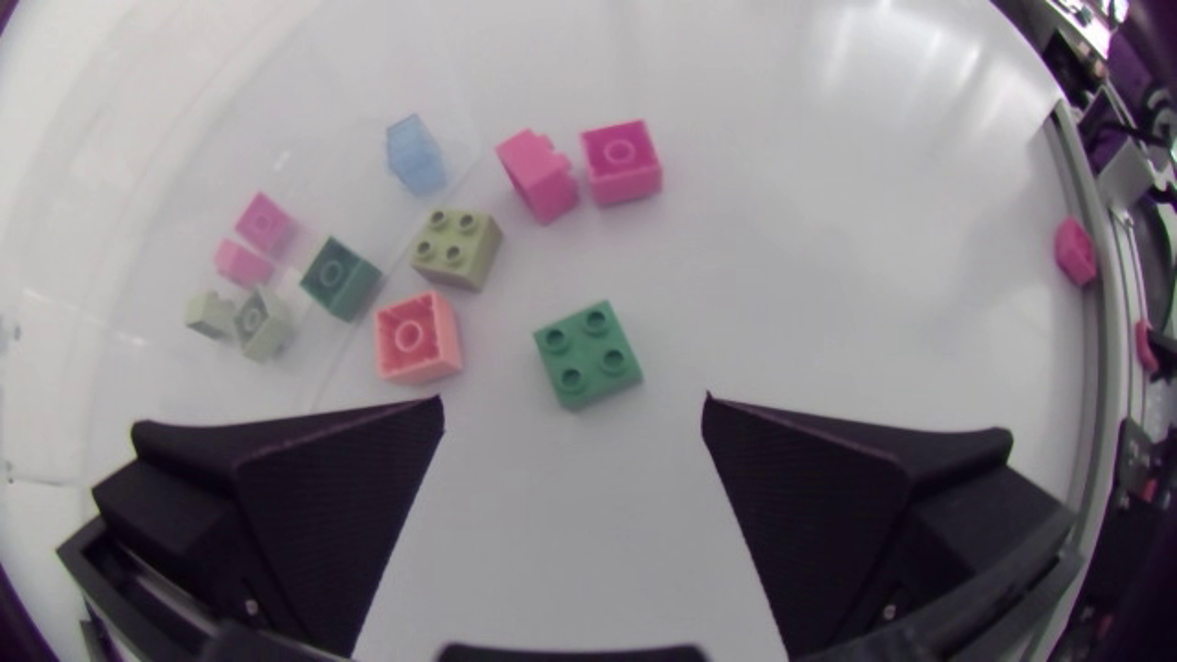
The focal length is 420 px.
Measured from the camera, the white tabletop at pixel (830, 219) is 6.6 in away.
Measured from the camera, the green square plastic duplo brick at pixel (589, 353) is 5.8 in away.
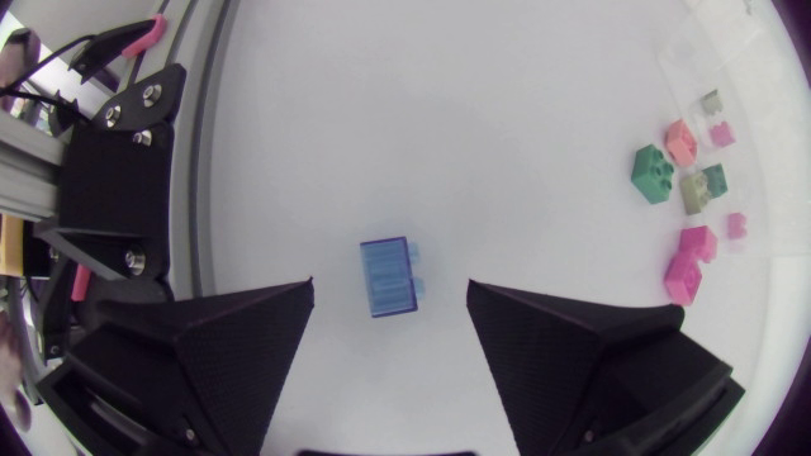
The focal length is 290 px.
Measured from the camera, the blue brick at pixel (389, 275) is 4.5 in away.
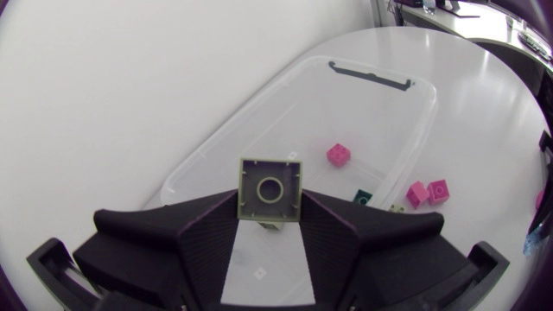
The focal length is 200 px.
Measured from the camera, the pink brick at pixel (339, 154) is 12.8 in away.
